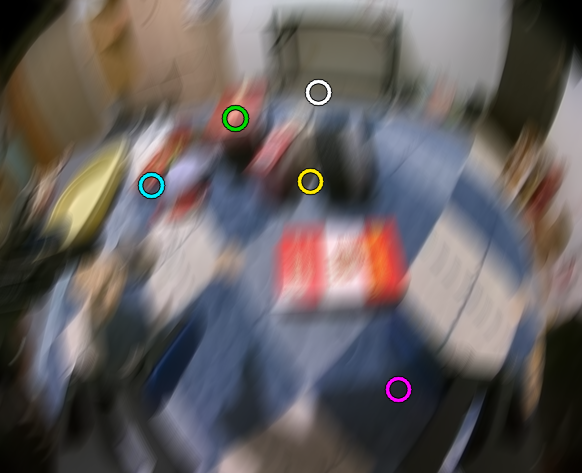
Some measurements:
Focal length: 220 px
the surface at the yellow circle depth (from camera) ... 24 cm.
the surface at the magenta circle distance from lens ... 13 cm.
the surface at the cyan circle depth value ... 26 cm.
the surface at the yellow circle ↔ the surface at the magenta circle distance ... 22 cm.
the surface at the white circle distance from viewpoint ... 143 cm.
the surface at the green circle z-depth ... 20 cm.
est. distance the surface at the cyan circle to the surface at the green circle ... 16 cm.
